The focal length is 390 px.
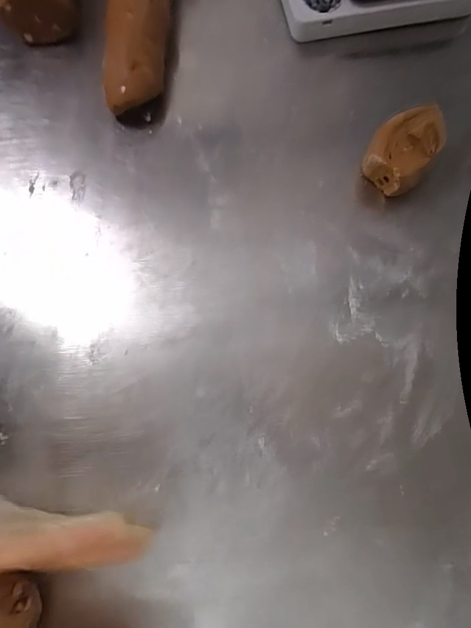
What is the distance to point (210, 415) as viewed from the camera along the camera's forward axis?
0.879 ft

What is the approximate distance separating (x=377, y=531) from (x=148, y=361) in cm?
18.5

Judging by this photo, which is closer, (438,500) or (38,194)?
(438,500)

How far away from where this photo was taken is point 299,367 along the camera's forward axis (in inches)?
10.74

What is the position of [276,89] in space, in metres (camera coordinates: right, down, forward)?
(0.040, -0.219, 0.383)

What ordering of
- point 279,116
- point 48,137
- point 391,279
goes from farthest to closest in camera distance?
1. point 279,116
2. point 48,137
3. point 391,279

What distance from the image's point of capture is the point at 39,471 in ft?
0.850

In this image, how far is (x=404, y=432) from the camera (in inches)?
10.23

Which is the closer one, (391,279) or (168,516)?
(168,516)

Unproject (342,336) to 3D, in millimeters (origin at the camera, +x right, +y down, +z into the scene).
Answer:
(76, 16, 279)

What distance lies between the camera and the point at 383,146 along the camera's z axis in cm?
28.5

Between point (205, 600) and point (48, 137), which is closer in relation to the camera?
point (205, 600)

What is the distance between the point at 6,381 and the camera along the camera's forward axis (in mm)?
276

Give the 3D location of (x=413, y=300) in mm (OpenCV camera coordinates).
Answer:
(130, -10, 286)

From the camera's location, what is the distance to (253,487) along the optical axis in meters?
0.256

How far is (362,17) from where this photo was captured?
34.6 cm

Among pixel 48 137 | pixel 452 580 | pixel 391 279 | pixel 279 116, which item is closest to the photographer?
pixel 452 580

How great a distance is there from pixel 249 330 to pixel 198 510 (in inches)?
4.85

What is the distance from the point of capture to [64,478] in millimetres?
258

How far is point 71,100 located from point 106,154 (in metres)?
0.065

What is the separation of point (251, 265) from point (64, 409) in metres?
0.167

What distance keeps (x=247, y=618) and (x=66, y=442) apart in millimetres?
158

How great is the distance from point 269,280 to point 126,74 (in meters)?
0.198
